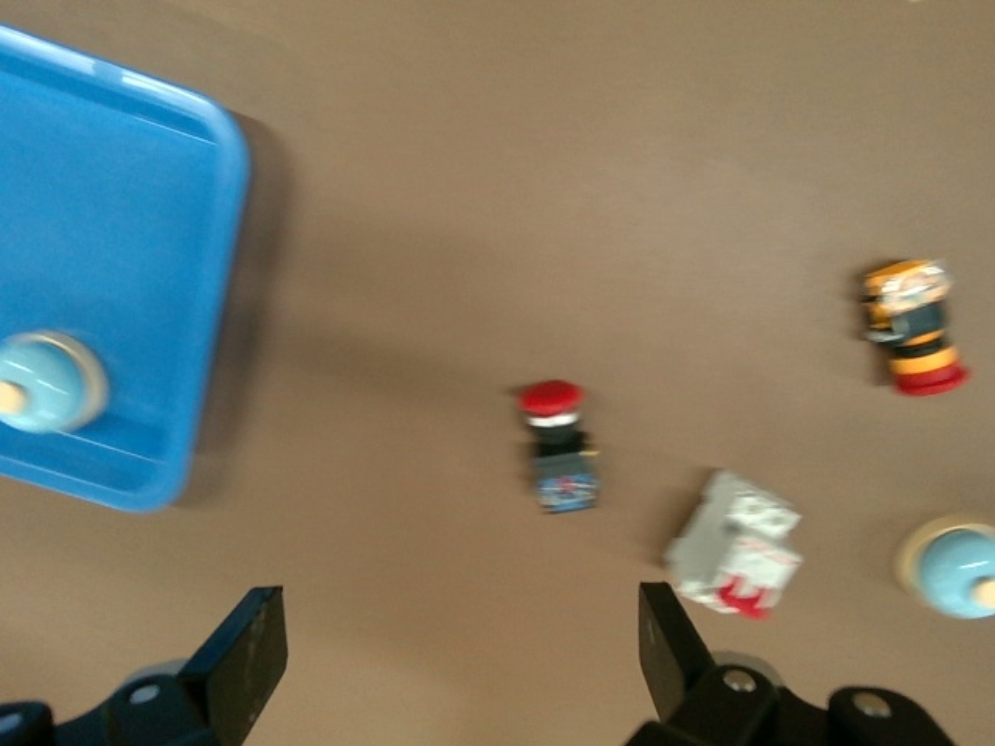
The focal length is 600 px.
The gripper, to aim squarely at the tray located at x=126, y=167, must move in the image up.
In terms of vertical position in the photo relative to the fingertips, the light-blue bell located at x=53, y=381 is further up.
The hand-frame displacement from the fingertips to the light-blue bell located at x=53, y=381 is 261 mm left, 32 mm up and 208 mm forward.
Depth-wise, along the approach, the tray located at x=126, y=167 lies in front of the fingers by 216 mm.
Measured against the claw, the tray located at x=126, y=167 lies left.
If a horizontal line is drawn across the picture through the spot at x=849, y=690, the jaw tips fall above it.
